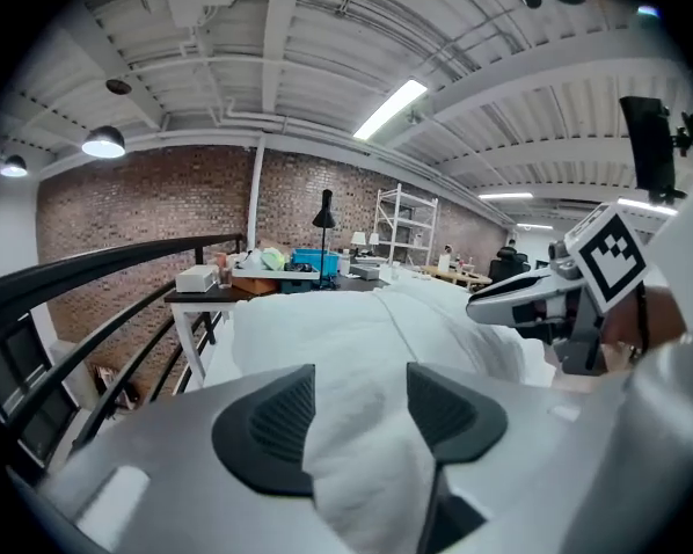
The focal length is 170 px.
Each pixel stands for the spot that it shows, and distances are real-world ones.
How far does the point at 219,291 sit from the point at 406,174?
3.824 meters

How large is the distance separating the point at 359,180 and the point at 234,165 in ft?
6.932

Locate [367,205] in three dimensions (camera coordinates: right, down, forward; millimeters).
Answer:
(393, -1339, 3143)

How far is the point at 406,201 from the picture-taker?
9.728 ft

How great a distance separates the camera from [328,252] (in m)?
1.466

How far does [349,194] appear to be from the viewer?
117.09 inches

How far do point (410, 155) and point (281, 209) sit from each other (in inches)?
111.76

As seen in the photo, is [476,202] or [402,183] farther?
[476,202]

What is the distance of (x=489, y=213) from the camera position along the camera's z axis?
4497mm

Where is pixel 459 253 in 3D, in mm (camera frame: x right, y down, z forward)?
(3175, -687, 4390)

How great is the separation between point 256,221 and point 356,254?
5.386ft

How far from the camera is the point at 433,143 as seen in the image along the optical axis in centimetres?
250.5

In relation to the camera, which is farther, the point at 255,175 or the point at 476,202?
the point at 476,202

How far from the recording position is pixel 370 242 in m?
2.695

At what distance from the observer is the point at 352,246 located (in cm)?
321.3

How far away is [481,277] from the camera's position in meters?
1.927

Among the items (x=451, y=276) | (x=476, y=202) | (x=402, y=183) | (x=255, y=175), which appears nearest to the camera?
(x=451, y=276)

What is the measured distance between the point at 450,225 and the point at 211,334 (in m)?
5.076

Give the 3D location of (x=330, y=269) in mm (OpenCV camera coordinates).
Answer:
(-105, -51, 1178)

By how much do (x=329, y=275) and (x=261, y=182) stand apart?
234.8 centimetres

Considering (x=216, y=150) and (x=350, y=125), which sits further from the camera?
(x=350, y=125)

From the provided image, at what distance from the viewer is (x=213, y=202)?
223.3cm

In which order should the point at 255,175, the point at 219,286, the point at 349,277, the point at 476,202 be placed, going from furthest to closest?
the point at 476,202 → the point at 255,175 → the point at 349,277 → the point at 219,286
